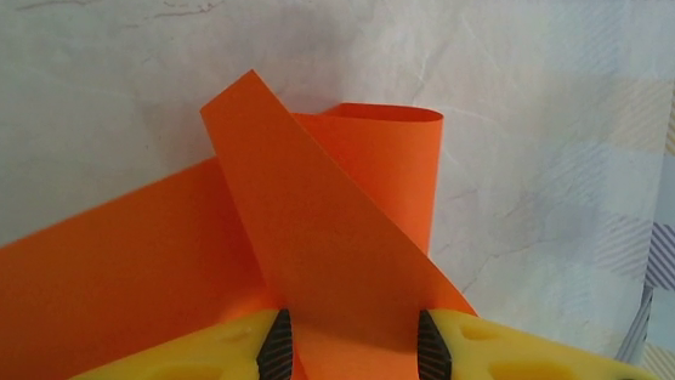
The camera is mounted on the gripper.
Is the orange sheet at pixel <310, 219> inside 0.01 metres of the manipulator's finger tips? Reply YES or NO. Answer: NO.
